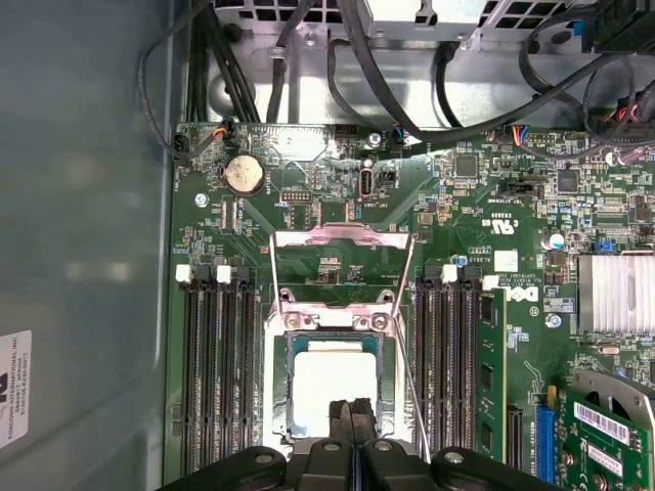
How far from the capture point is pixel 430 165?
0.228 metres

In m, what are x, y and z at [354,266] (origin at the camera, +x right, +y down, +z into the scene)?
(0.016, 0.008, 0.224)

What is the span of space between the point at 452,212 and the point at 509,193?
0.108 ft

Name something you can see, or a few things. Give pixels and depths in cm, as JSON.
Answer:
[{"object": "hinged load plate", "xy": [344, 267], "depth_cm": 22.4}, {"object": "finned heatsink", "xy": [614, 295], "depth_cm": 21.7}]

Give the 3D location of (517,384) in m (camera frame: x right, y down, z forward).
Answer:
(0.106, 0.074, 0.223)

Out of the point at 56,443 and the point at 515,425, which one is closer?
the point at 56,443

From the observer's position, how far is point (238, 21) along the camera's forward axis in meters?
0.237

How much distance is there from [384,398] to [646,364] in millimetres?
150

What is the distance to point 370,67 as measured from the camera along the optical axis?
16.7 centimetres

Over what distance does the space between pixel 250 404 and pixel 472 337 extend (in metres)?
0.125

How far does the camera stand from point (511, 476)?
0.094m

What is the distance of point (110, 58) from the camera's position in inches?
6.34

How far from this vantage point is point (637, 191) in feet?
0.753

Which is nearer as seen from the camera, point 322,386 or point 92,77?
point 92,77

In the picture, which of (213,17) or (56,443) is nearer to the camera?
(56,443)

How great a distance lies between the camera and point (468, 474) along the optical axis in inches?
3.85

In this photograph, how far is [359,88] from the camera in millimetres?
244

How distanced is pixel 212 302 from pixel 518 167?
186 mm
